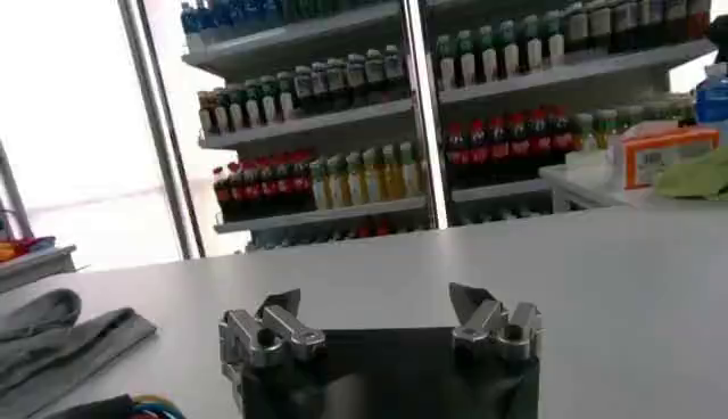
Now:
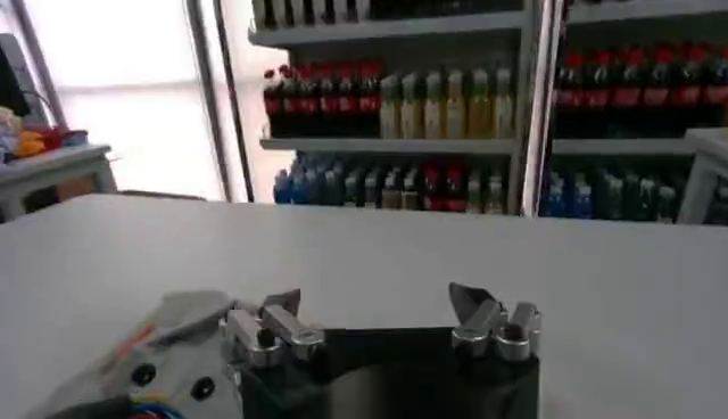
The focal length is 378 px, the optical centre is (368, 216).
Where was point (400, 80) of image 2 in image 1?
[326, 161]
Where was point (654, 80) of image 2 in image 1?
[516, 135]
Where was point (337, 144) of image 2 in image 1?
[279, 219]
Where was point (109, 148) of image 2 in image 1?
[75, 248]
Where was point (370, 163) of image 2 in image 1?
[312, 235]
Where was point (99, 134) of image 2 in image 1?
[65, 241]
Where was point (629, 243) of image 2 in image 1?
[439, 238]
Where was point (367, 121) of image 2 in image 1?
[303, 198]
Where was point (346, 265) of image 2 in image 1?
[244, 280]
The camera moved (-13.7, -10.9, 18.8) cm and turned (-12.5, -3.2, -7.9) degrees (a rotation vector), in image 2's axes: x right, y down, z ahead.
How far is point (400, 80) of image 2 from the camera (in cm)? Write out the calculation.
Same point in image 1: (326, 161)
Lens distortion: small
Without the rotation = (326, 161) rotated by (12.5, 3.2, 7.9) degrees = (360, 69)
Parallax in x = 360 - 400 = -40 px
Pixels from centre = 360 - 368 = -8 px
Depth = (focal length × move right - pixels from centre × move ahead) / parallax = (378 × (-13.7) - (-8) × 18.8) / (-40) = (-5178.6 - (-150.4)) / (-40) = -5028.2 / (-40) = 125.7 cm
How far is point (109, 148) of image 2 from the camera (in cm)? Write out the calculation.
Same point in image 1: (75, 248)
Lens distortion: small
Without the rotation = (75, 248) rotated by (12.5, 3.2, 7.9) degrees = (107, 127)
Parallax in y = 127 - 148 = -21 px
Pixels from centre = 127 - 216 = -89 px
Depth = (focal length × move down - pixels from centre × move ahead) / parallax = (378 × (-10.9) - (-89) × 18.8) / (-21) = (-4120.2 - (-1673.2)) / (-21) = -2447 / (-21) = 116.5 cm
